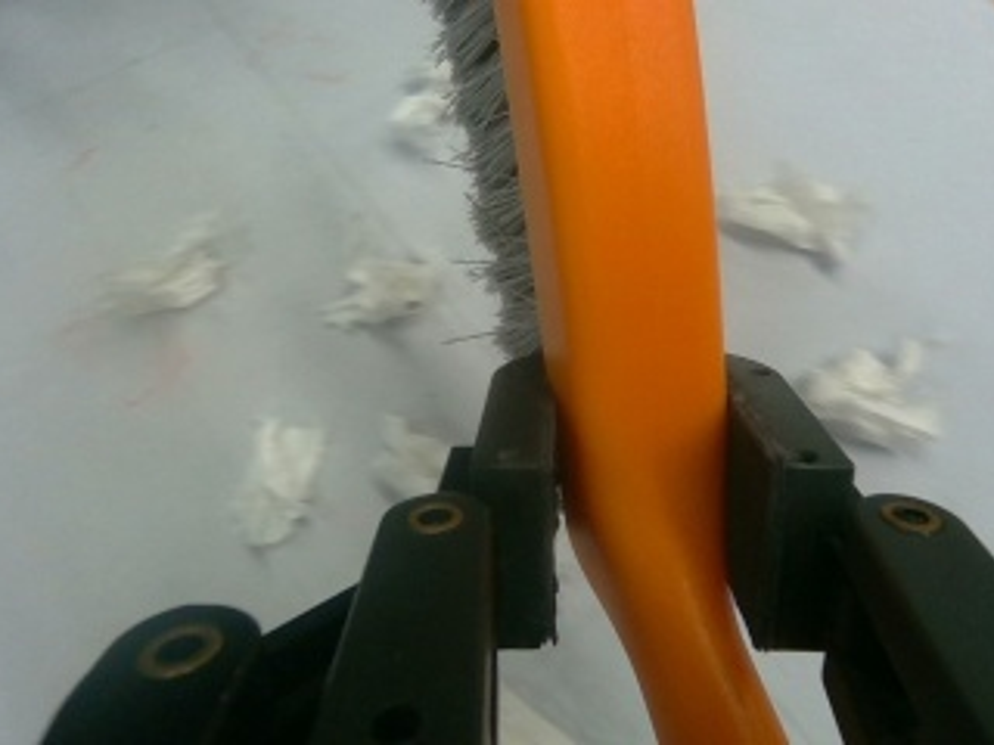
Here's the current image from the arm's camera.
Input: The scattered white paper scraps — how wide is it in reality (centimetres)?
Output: ~3.3 centimeters
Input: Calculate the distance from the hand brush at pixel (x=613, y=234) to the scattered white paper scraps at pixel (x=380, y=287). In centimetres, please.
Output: ~16.9 centimeters
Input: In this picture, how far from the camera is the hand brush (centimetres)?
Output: ~8.2 centimeters
